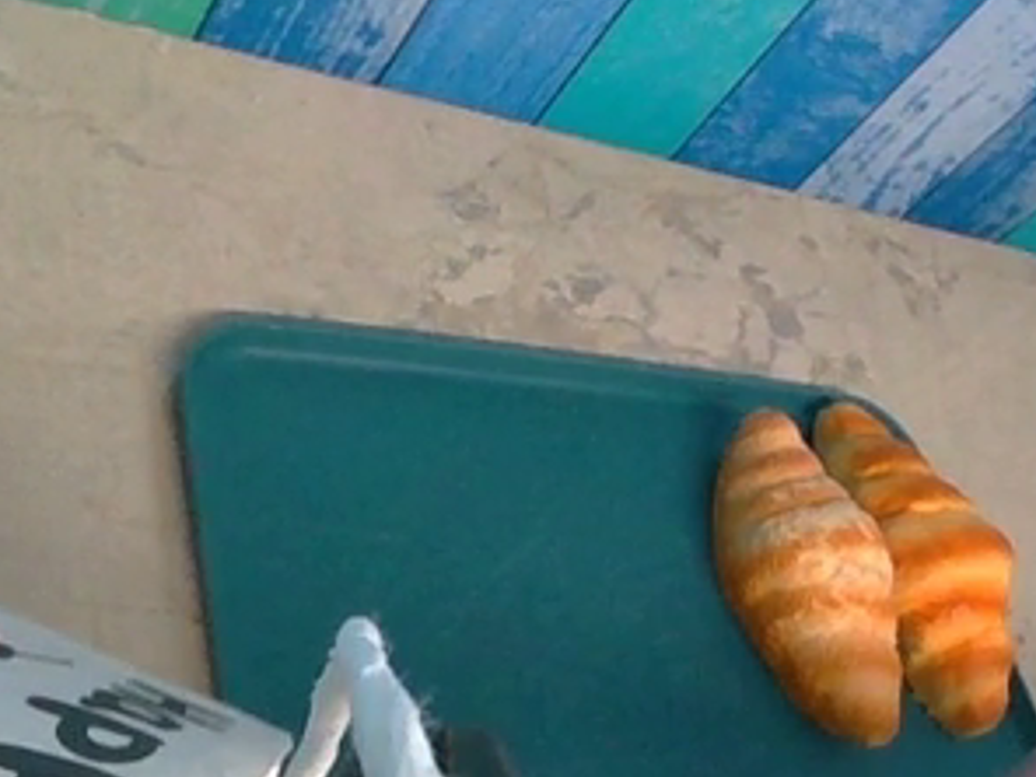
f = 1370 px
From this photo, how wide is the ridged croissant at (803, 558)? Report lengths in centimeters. ~6.5 centimeters
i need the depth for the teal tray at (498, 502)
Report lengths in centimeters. ~52.0 centimeters
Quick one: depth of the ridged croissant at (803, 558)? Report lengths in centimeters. ~52.7 centimeters
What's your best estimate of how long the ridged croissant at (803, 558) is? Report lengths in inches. ~4.9 inches
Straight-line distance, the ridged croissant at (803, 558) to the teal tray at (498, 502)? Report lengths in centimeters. ~12.0 centimeters
